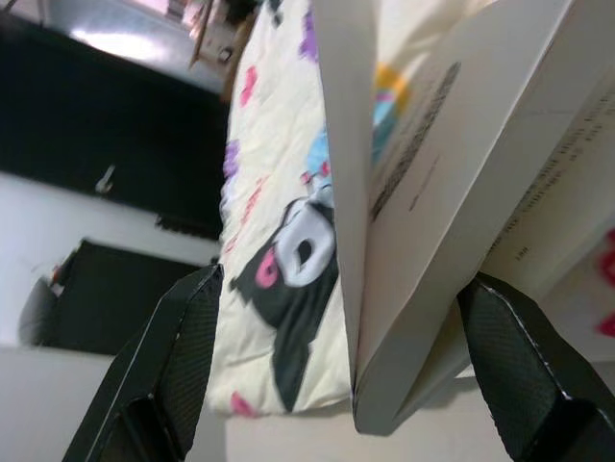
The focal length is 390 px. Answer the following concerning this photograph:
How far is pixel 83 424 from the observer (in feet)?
0.203

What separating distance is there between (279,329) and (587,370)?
30.8 cm

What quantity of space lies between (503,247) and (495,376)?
0.030m

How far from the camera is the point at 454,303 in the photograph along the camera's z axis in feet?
0.317

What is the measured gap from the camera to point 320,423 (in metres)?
0.299

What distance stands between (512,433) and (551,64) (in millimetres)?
68

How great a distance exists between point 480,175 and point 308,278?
0.823 feet

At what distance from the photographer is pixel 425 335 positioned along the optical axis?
0.322 feet

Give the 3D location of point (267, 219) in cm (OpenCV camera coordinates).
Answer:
(-4.7, -1.1, 46.1)

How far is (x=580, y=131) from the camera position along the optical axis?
0.273 ft

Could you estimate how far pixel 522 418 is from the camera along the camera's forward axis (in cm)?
7.2

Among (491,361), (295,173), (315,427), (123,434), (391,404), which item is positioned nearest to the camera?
(123,434)

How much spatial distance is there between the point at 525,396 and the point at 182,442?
0.211ft

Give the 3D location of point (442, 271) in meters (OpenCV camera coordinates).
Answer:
(0.030, 0.010, 0.089)

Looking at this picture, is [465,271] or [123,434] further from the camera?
[465,271]

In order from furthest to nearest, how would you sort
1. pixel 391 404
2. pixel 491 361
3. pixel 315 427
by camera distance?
pixel 315 427
pixel 391 404
pixel 491 361

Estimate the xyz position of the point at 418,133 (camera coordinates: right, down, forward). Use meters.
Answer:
(0.040, -0.035, 0.143)

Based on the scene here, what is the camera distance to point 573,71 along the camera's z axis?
0.233 ft

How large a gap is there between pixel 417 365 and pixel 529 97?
0.069 meters

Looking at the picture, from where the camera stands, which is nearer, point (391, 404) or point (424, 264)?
point (424, 264)

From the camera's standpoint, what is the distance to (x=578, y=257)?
3.63 inches

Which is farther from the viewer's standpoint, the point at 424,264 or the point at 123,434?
the point at 424,264

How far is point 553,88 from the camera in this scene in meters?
0.072
